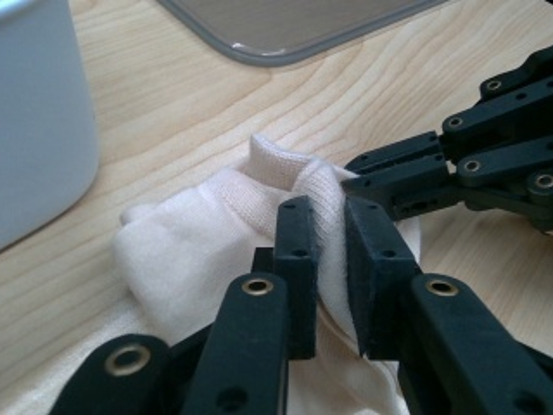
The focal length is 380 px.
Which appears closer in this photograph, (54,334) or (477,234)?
(54,334)

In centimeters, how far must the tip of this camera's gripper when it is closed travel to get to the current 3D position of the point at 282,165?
2.7

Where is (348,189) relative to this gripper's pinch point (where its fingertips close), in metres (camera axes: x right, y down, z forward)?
(0.013, -0.015, 0.029)

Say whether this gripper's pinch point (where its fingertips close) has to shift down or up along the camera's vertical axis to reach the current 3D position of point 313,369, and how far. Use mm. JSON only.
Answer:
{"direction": "down", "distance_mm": 34}

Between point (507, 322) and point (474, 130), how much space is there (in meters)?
0.078

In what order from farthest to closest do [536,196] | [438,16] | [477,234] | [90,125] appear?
[438,16] → [477,234] → [90,125] → [536,196]

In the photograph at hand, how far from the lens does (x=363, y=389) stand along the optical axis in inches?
3.55

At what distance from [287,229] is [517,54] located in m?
0.299

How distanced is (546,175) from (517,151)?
12 mm

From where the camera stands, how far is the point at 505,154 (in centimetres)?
11.7

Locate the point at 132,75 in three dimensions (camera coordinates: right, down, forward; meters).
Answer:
(-0.072, -0.066, 0.191)

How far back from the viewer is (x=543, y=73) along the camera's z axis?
135mm

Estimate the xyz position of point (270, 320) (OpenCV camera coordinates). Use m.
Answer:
(-0.001, 0.018, 0.060)

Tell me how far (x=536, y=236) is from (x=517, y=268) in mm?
27

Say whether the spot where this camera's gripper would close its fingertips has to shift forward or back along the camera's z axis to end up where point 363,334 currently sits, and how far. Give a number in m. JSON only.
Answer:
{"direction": "back", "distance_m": 0.034}

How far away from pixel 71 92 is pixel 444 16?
11.78 inches

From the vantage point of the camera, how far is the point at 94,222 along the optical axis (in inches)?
5.55

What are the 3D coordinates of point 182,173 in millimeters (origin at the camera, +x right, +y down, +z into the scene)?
(-40, -14, 161)

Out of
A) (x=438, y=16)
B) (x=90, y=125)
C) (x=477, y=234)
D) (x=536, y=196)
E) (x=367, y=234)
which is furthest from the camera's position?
(x=438, y=16)

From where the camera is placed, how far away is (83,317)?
4.79 inches

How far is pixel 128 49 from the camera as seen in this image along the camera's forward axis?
20.2 centimetres

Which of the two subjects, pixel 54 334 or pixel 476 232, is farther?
pixel 476 232

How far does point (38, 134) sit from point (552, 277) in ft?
0.680

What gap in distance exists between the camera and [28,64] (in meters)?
0.091

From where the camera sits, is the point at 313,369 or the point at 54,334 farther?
the point at 54,334

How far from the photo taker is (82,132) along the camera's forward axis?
0.402 feet

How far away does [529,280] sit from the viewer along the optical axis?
0.532 ft
